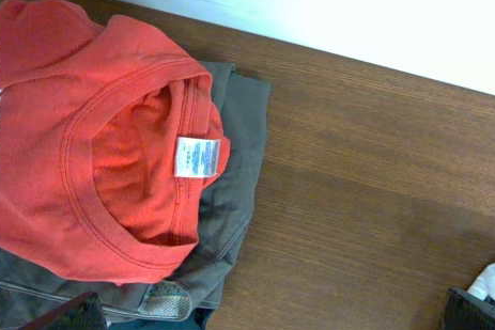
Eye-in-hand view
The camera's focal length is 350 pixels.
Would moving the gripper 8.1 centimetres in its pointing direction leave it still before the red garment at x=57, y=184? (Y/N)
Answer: Y.
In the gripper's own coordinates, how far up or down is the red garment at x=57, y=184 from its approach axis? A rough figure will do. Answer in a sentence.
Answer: The up/down offset of the red garment at x=57, y=184 from the tool axis, in the gripper's frame, is 5 centimetres down.
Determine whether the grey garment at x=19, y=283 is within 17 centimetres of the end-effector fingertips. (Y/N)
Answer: N.
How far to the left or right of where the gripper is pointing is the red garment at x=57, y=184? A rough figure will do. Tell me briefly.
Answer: Should be 18 centimetres to the left.
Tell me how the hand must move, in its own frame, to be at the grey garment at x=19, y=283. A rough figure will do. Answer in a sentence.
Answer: You'd move 22 centimetres to the left, 13 centimetres down and 15 centimetres forward.
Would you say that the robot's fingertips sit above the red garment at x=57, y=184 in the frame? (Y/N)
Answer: N.
